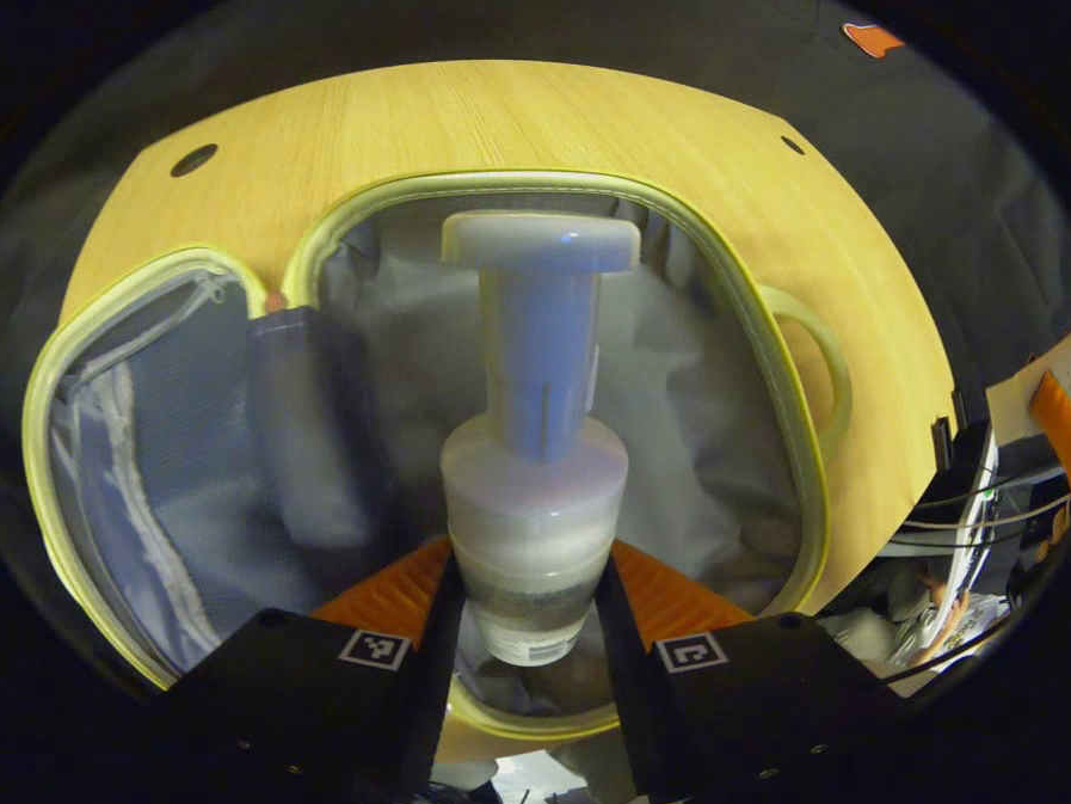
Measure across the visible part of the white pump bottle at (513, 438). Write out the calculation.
Real span ≈ 4.5 cm
Edge pixels: (449, 438), (619, 438)
Apparent span = 619 - 449 = 170 px
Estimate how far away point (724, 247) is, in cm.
18.4
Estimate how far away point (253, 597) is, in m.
0.13
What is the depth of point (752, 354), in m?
0.19
